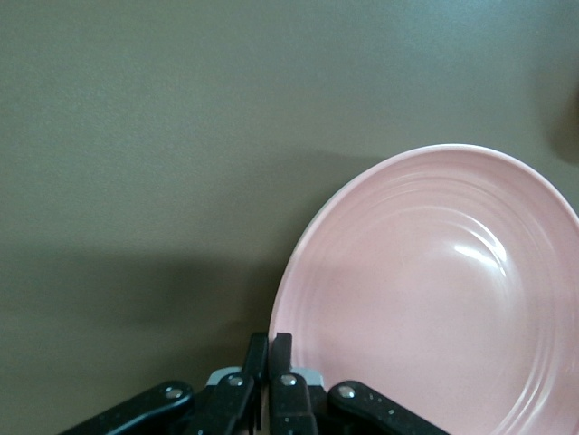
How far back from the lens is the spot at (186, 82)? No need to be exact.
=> about 18 cm
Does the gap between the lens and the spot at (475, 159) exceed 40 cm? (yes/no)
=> no
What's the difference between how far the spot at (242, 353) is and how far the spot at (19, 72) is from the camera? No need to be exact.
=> about 4 cm
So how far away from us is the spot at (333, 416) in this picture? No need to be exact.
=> about 11 cm
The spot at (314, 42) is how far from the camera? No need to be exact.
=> about 20 cm
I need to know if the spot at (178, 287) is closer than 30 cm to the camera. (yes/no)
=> yes
